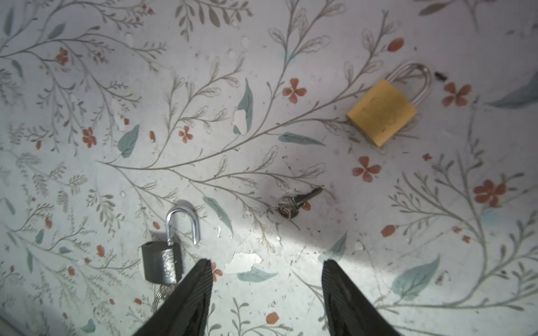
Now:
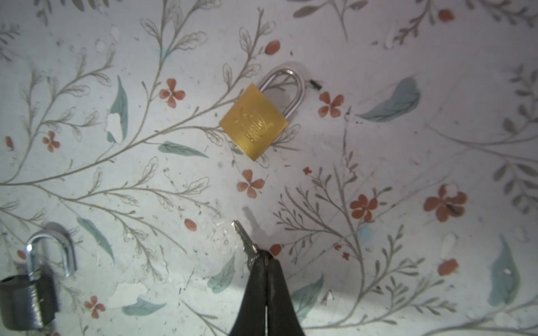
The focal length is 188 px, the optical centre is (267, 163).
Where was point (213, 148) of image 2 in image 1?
[331, 137]
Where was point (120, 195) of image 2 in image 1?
[242, 178]
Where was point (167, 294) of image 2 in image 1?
[279, 264]
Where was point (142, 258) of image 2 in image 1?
[258, 232]
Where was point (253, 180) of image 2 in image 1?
[369, 165]
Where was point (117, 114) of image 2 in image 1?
[243, 110]
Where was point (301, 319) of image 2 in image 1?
[413, 296]
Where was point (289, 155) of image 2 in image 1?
[408, 143]
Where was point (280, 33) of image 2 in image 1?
[405, 31]
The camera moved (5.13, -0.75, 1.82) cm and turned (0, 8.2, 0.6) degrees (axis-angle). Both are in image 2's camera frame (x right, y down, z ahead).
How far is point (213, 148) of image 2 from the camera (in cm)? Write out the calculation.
Match in image 1: (331, 137)
Lens distortion: small
Without the rotation = (331, 137) rotated by (0, -8.2, -0.6) degrees = (302, 137)
Parallax in x = 302 - 213 = 89 px
Pixels from centre = 302 - 267 = 35 px
Depth = (focal length * move right - pixels from centre * move ahead) / parallax = (188 * 5.13 - 35 * 1.82) / 89 = (964.44 - 63.7) / 89 = 900.74 / 89 = 10.1 cm
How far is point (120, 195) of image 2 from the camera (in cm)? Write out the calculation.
Match in image 1: (242, 178)
Lens distortion: small
Without the rotation = (242, 178) rotated by (0, -8.2, -0.6) degrees = (214, 179)
Parallax in x = 214 - 120 = 94 px
Pixels from centre = 214 - 267 = -53 px
Depth = (focal length * move right - pixels from centre * move ahead) / parallax = (188 * 5.13 - (-53) * 1.82) / 94 = (964.44 - (-96.46)) / 94 = 1060.9 / 94 = 11.3 cm
